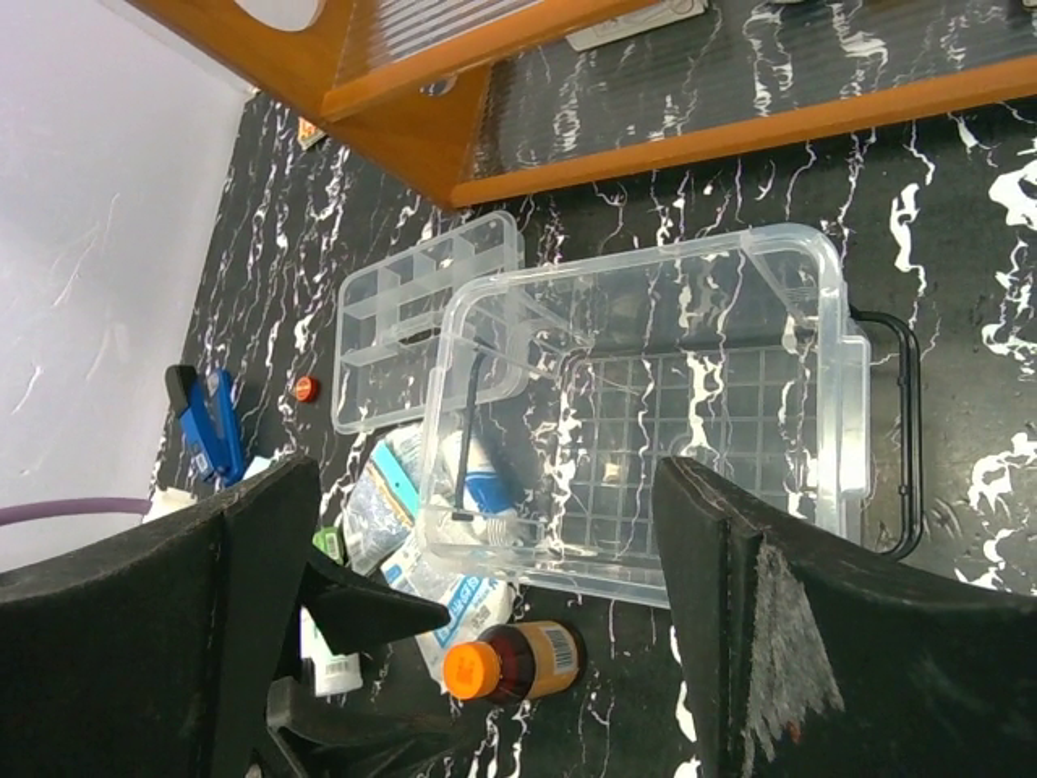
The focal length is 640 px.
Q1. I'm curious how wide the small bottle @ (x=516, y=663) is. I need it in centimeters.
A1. 4

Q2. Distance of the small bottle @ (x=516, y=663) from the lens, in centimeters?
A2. 35

